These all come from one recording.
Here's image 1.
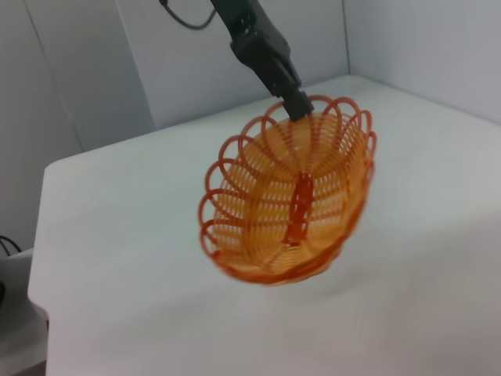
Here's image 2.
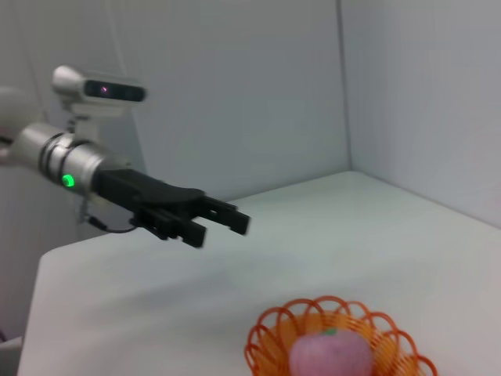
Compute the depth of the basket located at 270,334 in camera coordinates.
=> 17.6in
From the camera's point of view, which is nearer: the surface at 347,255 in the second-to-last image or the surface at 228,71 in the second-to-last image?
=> the surface at 347,255 in the second-to-last image
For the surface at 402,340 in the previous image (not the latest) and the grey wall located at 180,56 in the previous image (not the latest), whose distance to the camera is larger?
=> the grey wall located at 180,56 in the previous image (not the latest)
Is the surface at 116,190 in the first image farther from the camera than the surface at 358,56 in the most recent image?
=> no
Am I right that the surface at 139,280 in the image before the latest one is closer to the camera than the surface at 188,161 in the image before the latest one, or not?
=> yes
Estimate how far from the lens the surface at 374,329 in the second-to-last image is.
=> 15.2in
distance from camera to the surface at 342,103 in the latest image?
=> 39.2in
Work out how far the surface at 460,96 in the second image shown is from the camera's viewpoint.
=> 27.0in
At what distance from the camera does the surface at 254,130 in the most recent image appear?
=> 37.4in
